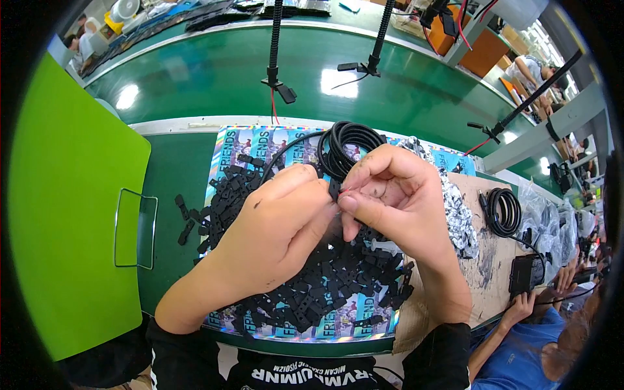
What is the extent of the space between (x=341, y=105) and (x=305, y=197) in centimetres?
190.8

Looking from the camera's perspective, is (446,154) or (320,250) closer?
(320,250)

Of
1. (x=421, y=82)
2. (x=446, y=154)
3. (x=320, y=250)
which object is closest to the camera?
(x=320, y=250)

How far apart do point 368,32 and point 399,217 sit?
665mm

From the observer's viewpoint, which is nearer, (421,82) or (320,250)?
(320,250)

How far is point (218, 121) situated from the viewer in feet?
1.159

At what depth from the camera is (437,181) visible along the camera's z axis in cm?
13.5

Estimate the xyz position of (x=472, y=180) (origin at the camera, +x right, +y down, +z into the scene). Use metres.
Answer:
(0.368, -0.043, 0.355)

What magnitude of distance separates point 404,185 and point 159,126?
1.642 feet

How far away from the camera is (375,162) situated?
0.135 meters

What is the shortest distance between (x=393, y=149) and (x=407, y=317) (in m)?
0.317

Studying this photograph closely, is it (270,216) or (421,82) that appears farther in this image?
(421,82)

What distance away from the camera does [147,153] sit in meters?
0.308

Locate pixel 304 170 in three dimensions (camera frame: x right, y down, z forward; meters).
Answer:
(-0.007, -0.022, 0.151)

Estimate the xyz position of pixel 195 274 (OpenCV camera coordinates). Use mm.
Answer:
(-125, 78, 172)

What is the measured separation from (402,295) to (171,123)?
59.2cm

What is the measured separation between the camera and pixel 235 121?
0.355m

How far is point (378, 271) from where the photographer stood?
0.308 metres

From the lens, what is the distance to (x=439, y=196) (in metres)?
0.137

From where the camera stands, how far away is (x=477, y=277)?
304 mm

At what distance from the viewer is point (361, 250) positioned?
12.24 inches

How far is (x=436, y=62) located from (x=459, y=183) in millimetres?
541

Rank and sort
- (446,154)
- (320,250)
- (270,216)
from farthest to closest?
1. (446,154)
2. (320,250)
3. (270,216)
